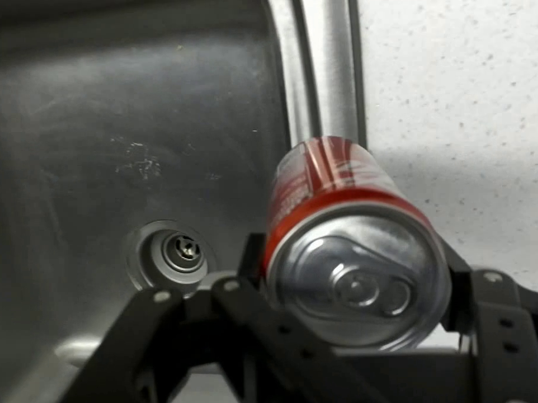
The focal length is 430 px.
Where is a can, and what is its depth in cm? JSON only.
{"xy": [357, 276], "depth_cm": 13.5}
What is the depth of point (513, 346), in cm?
9.0
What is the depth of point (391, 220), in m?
0.13
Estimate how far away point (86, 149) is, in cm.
42.1
